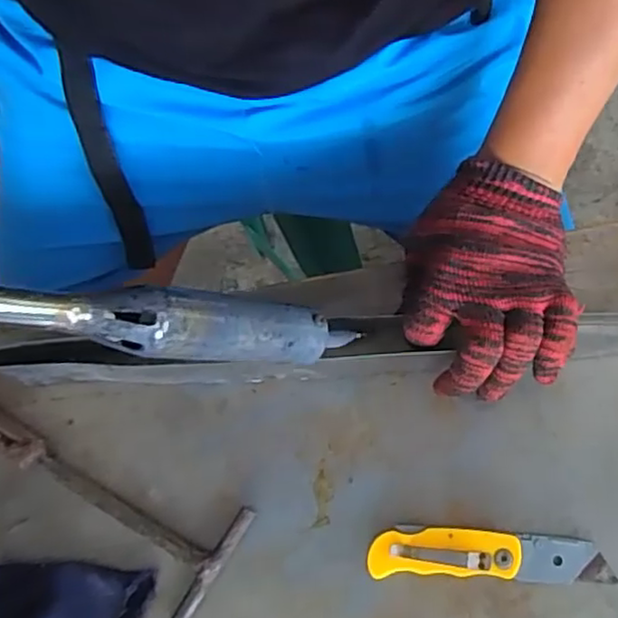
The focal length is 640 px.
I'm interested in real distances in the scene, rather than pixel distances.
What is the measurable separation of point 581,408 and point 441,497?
0.11m

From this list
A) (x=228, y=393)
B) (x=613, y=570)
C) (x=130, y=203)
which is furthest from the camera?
(x=130, y=203)

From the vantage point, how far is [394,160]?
19.28 inches

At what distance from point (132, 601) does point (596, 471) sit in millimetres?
291

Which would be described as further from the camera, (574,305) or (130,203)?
(130,203)

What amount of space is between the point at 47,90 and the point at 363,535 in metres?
0.38

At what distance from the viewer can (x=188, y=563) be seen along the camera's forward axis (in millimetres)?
408

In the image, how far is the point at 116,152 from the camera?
20.51 inches

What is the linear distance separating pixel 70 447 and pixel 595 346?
349 mm

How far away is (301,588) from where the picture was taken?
0.39 metres

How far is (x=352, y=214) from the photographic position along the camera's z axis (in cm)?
52.2

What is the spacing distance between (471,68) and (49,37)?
0.961 feet

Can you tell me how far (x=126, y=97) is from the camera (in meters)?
0.49

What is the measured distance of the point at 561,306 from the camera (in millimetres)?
353

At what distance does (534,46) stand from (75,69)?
31.3 cm

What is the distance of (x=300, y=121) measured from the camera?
1.565 feet

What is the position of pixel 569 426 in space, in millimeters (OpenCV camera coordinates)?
(168, 76, 381)

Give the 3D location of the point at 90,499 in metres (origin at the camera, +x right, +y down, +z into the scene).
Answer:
(-0.128, 0.118, 0.427)

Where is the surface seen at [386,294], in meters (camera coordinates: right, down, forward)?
(0.058, -0.010, 0.441)

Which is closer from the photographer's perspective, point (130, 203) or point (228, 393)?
point (228, 393)

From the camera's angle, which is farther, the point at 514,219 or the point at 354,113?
the point at 354,113

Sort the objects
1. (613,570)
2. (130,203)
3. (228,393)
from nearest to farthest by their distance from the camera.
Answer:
(613,570) → (228,393) → (130,203)

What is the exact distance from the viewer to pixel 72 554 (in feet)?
1.41
